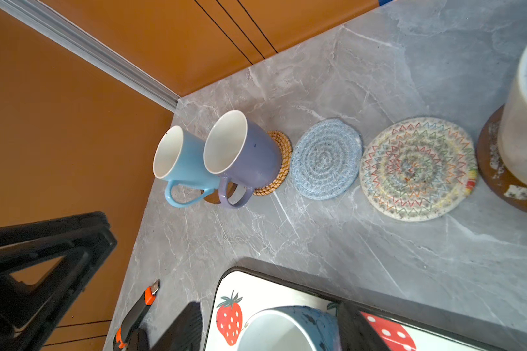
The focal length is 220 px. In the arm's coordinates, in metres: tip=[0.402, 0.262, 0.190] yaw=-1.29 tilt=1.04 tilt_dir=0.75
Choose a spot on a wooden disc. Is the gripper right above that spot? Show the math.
Wooden disc: pixel (518, 191)
Spot straight below the gripper: (375, 298)
Offset right in the picture ≈ 0.124 m
Offset up in the picture ≈ 0.073 m
Picture right, in the arm's axes = (cos(yaw), sin(yaw)) = (cos(-1.29), sin(-1.29)) = (0.277, -0.961)
Picture up, in the arm's axes = (-sin(yaw), cos(yaw)) = (0.961, 0.277)
Move = offset right · picture right + offset up · picture up = 0.124 · (0.277, -0.961) + 0.073 · (0.961, 0.277) = (0.105, -0.099) m
Goal = tip + move = (0.402, 0.262) + (0.105, -0.099) = (0.507, 0.163) m
Length of the move = √(0.105² + (-0.099)²) = 0.144 m
Lined up (within 0.02 m)? 0.144 ≥ 0.02, so no
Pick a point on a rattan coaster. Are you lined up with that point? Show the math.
Rattan coaster: pixel (279, 136)
Spot straight below the gripper: (375, 298)
Offset right in the picture ≈ -0.107 m
Offset up in the picture ≈ 0.225 m
Picture right, in the arm's axes = (cos(yaw), sin(yaw)) = (cos(-1.29), sin(-1.29)) = (0.277, -0.961)
Picture up, in the arm's axes = (-sin(yaw), cos(yaw)) = (0.961, 0.277)
Move = offset right · picture right + offset up · picture up = -0.107 · (0.277, -0.961) + 0.225 · (0.961, 0.277) = (0.187, 0.165) m
Goal = tip + move = (0.402, 0.262) + (0.187, 0.165) = (0.589, 0.427) m
Length of the move = √(0.187² + 0.165²) = 0.249 m
Lined up (within 0.02 m)? 0.249 ≥ 0.02, so no
